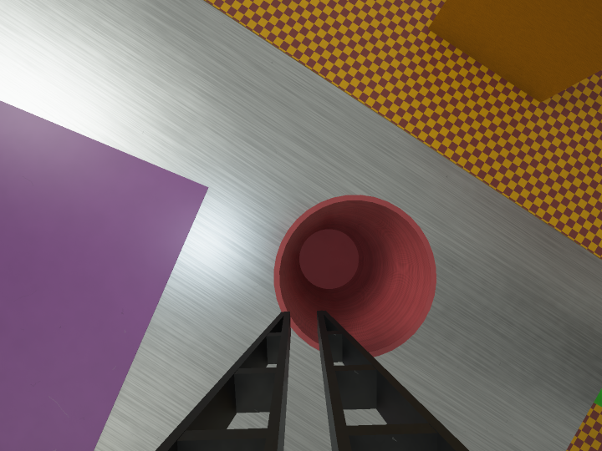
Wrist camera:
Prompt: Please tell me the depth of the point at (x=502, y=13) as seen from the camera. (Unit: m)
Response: 0.934 meters.

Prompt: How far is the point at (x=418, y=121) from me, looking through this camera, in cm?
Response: 112.6 centimeters.

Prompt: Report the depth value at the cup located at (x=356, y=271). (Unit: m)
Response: 0.258 meters.

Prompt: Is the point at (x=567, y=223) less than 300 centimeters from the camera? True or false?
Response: True.

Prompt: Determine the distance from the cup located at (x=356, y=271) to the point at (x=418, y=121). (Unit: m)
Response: 1.068 meters.

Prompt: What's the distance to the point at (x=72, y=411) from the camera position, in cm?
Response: 25.1 centimeters.

